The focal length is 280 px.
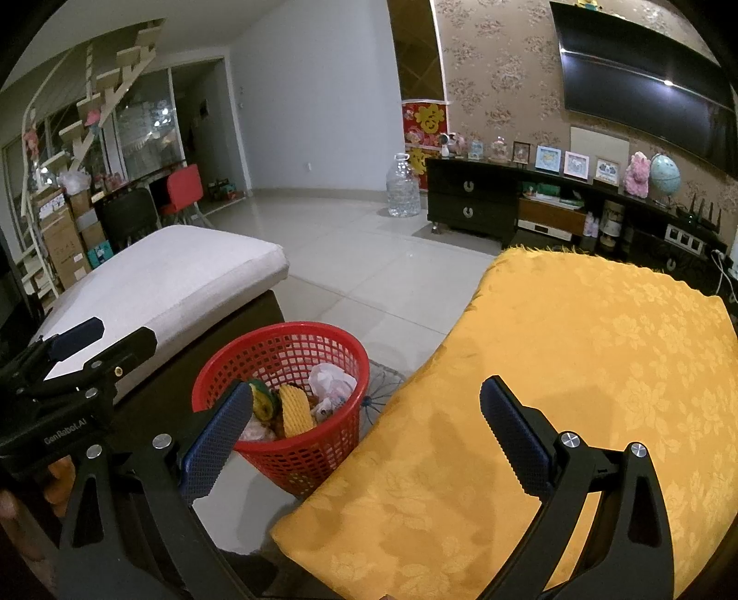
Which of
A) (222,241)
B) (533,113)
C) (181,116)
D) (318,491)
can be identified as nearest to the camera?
(318,491)

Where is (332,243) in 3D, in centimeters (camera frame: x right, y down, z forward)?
(-20.3, -35.3, 163.5)

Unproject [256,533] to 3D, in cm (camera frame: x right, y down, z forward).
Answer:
(-24.2, 50.2, 43.7)

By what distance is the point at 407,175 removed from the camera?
1.751 meters

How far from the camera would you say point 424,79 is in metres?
1.414

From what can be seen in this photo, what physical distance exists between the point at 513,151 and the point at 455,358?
4.257ft

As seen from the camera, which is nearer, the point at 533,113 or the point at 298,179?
the point at 533,113

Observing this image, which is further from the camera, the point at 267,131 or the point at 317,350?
the point at 267,131

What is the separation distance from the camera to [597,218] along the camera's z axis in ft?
3.490

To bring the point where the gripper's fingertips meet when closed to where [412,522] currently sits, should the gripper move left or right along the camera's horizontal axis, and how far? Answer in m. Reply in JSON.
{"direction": "right", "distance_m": 0.033}

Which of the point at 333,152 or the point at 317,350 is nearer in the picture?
the point at 317,350

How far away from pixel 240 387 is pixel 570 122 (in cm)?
184.3

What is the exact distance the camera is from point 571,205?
3.439 feet

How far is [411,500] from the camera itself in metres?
0.185

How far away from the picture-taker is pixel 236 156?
3176 millimetres

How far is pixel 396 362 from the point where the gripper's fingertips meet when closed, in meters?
0.731

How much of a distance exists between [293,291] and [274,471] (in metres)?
1.051

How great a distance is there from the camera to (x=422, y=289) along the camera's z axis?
3.724ft

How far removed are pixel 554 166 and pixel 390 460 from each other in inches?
54.79

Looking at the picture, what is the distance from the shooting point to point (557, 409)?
227mm

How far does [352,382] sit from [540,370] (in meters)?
0.226

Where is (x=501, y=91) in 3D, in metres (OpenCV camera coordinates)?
(0.799, -1.259, 1.199)

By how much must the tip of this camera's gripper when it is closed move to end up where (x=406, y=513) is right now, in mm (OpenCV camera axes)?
(30, 126, 47)

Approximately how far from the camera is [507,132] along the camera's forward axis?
133.6 centimetres

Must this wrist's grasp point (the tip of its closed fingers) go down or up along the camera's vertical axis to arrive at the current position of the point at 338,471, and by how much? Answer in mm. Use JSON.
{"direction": "down", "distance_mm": 107}

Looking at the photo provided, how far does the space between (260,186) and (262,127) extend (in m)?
0.812

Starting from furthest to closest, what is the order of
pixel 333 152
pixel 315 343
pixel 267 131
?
pixel 267 131
pixel 333 152
pixel 315 343
